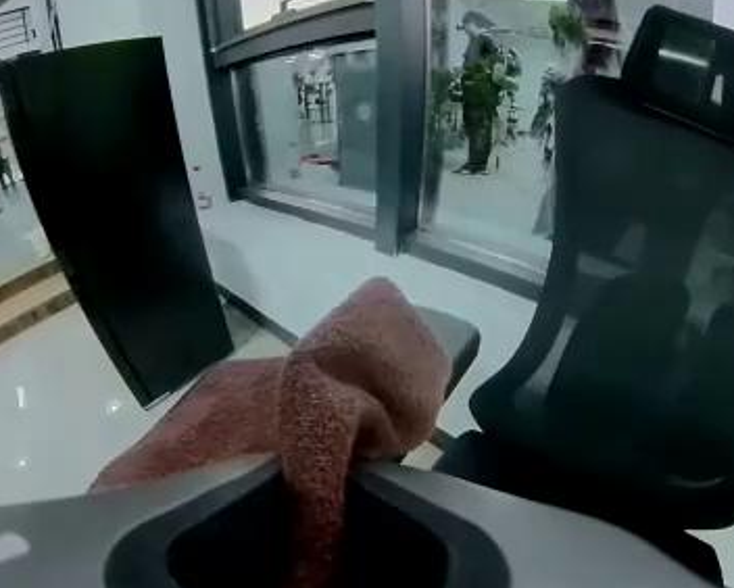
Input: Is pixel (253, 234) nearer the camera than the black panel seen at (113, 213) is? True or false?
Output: false
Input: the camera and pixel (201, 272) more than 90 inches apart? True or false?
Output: false
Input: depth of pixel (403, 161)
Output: The distance between the lens and pixel (403, 161) is 32.1 inches.
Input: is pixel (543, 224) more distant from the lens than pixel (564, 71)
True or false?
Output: true
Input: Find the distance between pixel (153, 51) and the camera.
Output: The z-distance from the camera to pixel (153, 51) is 21.3 inches.
